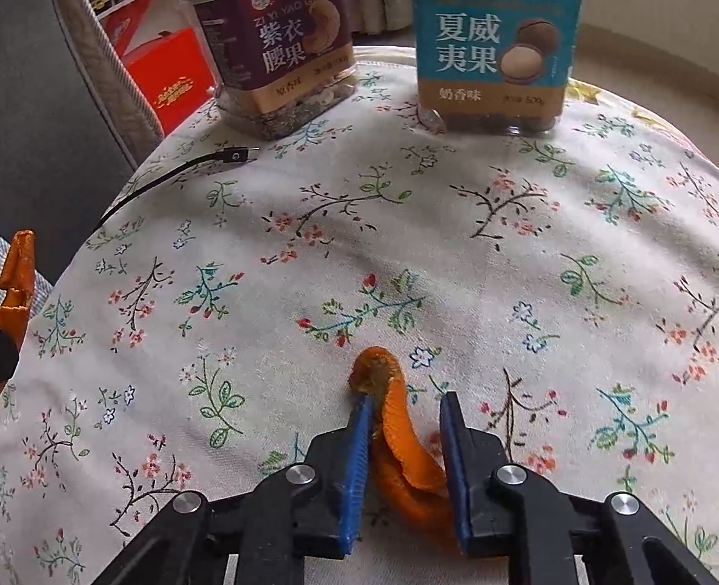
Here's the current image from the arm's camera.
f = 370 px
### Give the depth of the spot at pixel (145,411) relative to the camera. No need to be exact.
About 150mm.

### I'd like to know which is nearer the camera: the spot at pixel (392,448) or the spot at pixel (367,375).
Closer: the spot at pixel (392,448)

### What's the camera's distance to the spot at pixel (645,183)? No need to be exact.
Around 166mm.

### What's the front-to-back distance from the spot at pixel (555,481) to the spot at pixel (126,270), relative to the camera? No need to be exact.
It's 101mm farther away.

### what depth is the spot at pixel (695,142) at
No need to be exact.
I'd estimate 594mm.

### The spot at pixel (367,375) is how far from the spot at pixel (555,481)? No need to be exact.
79mm

